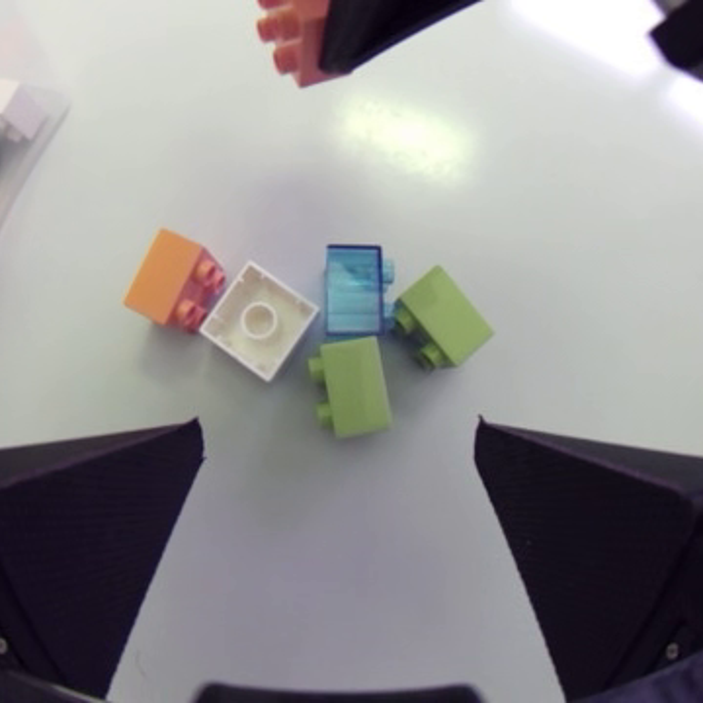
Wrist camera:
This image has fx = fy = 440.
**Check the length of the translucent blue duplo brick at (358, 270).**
30 mm

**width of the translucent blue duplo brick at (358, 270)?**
21 mm

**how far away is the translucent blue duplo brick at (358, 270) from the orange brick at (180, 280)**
62 mm

